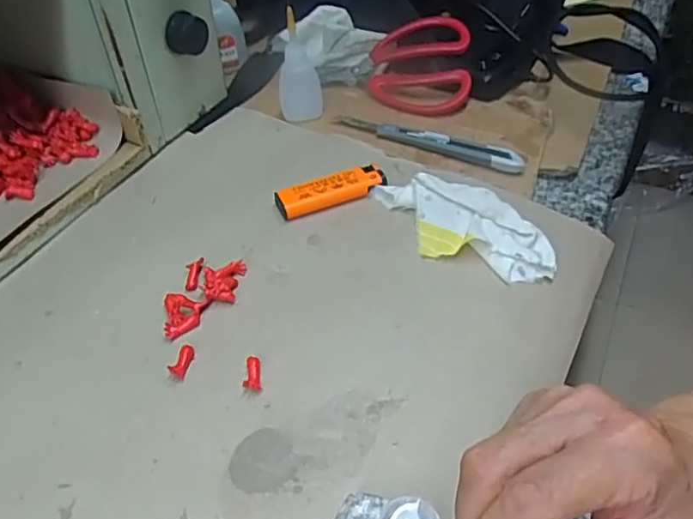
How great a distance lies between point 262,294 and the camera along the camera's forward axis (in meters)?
0.398

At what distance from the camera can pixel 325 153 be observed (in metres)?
0.502

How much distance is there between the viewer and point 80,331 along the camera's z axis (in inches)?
15.16

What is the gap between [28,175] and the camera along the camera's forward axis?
1.475 ft

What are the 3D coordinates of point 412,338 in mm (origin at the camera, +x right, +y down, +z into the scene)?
(40, 47, 371)

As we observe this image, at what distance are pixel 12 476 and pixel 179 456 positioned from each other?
0.278 ft

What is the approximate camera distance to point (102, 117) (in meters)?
0.489

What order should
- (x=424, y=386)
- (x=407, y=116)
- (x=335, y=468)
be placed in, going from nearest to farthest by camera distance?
(x=335, y=468)
(x=424, y=386)
(x=407, y=116)

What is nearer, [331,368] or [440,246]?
[331,368]

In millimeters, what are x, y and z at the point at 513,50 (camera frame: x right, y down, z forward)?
(155, -194, 574)

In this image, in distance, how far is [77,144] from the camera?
481 mm

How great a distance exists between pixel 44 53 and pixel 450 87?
32.9 cm

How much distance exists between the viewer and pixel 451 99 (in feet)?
1.739

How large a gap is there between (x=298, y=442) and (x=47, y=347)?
16.9 cm

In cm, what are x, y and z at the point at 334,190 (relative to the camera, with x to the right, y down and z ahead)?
(-0.9, -4.9, 44.5)

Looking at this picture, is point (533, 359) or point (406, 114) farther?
point (406, 114)

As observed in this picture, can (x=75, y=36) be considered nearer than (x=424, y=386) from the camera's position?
No

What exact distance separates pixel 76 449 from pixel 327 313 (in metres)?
0.157

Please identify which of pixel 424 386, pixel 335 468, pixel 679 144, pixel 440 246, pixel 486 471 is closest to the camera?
pixel 486 471

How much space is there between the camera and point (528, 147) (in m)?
0.500

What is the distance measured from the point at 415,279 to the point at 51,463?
0.231 m

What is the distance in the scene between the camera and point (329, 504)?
304 mm

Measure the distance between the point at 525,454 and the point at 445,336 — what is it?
0.154m
